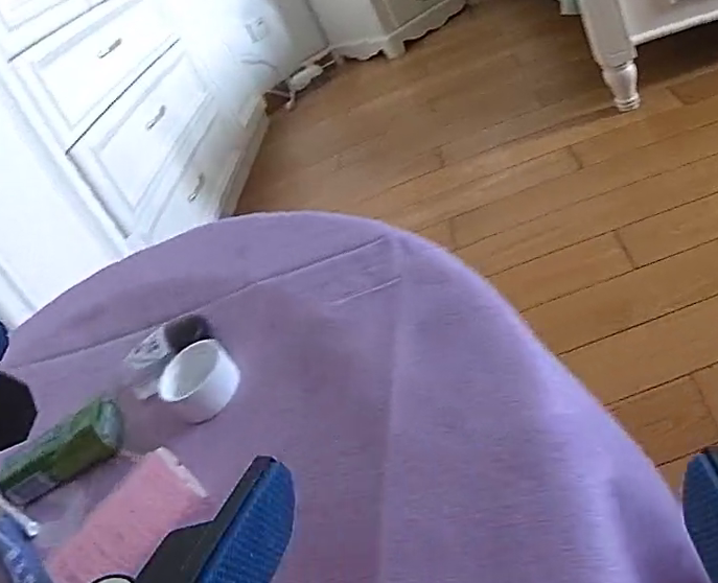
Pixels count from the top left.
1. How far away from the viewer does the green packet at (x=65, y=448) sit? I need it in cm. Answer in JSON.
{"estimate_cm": 28.7}
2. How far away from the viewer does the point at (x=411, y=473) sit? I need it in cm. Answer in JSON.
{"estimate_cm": 19.6}
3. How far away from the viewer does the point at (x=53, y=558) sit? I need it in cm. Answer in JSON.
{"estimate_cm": 21.8}
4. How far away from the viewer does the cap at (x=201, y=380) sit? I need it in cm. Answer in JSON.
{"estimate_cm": 28.9}
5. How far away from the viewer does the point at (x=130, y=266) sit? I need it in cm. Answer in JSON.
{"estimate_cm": 43.7}
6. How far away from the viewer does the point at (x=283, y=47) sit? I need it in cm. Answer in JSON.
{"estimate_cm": 267.8}
